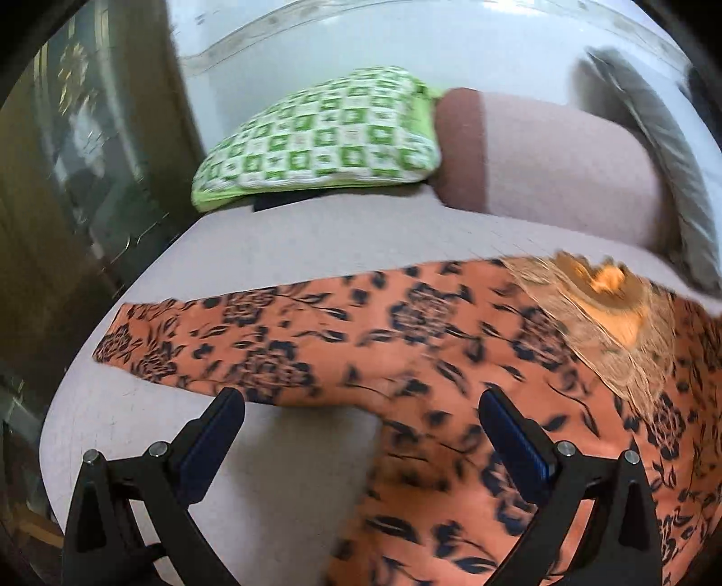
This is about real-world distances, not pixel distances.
The distance of pixel (206, 290) from pixel (230, 496) is about 27.2 centimeters.
The distance of pixel (536, 309) from pixel (166, 407) is about 36.8 centimeters.
The distance of pixel (494, 279) from pixel (252, 372) is about 24.9 centimeters.
